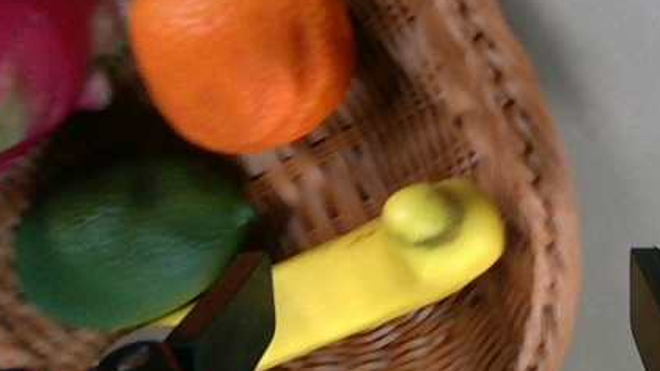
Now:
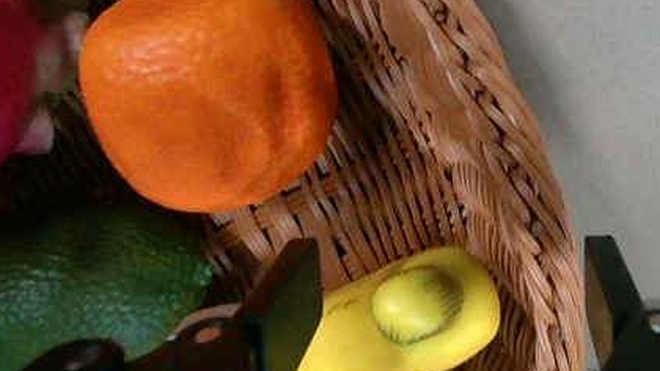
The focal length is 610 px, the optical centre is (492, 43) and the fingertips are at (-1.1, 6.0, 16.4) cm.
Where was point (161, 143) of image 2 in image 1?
[201, 87]
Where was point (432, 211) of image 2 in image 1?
[445, 158]
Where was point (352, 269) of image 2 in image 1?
[374, 212]
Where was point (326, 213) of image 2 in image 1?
[348, 162]
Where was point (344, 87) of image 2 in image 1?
[362, 45]
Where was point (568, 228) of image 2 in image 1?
[559, 156]
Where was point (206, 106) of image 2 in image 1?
[238, 53]
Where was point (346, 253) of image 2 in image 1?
[368, 199]
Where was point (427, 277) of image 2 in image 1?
[432, 190]
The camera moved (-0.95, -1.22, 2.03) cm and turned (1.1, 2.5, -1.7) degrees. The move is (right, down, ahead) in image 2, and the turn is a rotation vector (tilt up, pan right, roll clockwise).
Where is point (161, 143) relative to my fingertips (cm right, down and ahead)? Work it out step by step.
In image 1: (201, 87)
Lens distortion: small
Corrected for the turn = (201, 87) rotated by (-1.1, -2.5, 1.7) degrees = (166, 91)
Disparity in y = 91 - 143 = -52 px
Pixels from centre = 91 - 43 = 48 px
Depth = (focal length × move down - pixels from centre × move ahead) / disparity = (610 × (-1.22) - 48 × 2.03) / (-52) = (-744.2 - 97.44) / (-52) = -841.64 / (-52) = 16.2 cm
Right of the camera = (x - centre x) × depth / focal length = (161 - 492) × 16.2 / 610 = -8.8 cm
Down from the camera = (y - centre y) × depth / focal length = (143 - 43) × 16.2 / 610 = 2.7 cm
Offset = (right, down, depth) - fingertips = (-8.8, 2.7, 16.2) - (-1.1, 6.0, 16.4) = (-7.7, -3.3, -0.2) cm
Would the fingertips close on that exact spot? no
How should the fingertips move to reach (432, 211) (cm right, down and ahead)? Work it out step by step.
In image 1: (445, 158)
Lens distortion: small
Corrected for the turn = (445, 158) rotated by (-1.1, -2.5, 1.7) degrees = (414, 169)
Disparity in y = 169 - 211 = -42 px
Pixels from centre = 169 - 43 = 126 px
Depth = (focal length × move down - pixels from centre × move ahead) / disparity = (610 × (-1.22) - 126 × 2.03) / (-42) = (-744.2 - 255.78) / (-42) = -999.98 / (-42) = 23.8 cm
Right of the camera = (x - centre x) × depth / focal length = (432 - 492) × 23.8 / 610 = -2.3 cm
Down from the camera = (y - centre y) × depth / focal length = (211 - 43) × 23.8 / 610 = 6.6 cm
Offset = (right, down, depth) - fingertips = (-2.3, 6.6, 23.8) - (-1.1, 6.0, 16.4) = (-1.2, 0.6, 7.4) cm
Would the fingertips close on that exact spot? no
